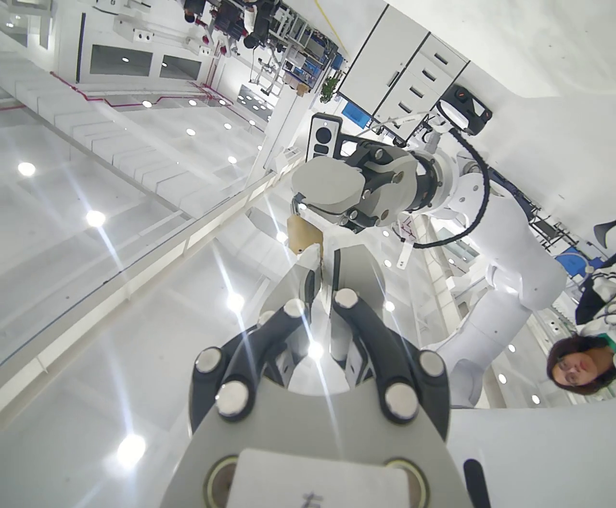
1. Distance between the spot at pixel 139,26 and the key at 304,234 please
I'd say 5.97 m.
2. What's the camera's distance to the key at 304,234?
Depth: 0.17 m.
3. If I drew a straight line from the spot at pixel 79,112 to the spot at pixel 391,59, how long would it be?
About 4.66 m, straight-line.
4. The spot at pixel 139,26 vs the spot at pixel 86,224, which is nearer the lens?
Should be the spot at pixel 86,224.
